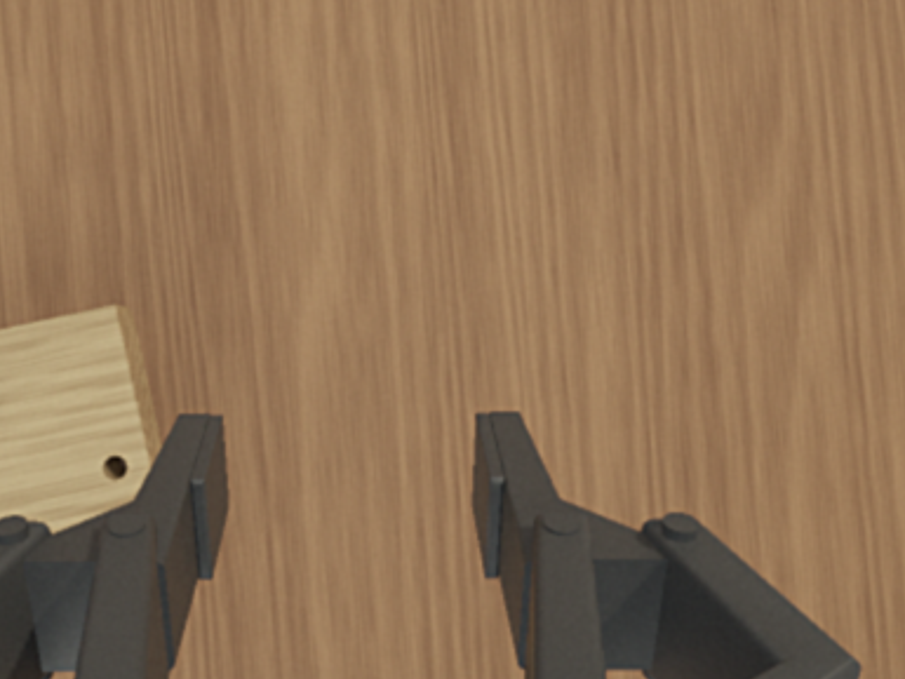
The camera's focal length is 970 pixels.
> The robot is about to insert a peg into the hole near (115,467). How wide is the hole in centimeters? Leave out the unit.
0.7
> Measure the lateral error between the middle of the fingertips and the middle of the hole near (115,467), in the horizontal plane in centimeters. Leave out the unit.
6.7
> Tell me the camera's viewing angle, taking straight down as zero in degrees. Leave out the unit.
8
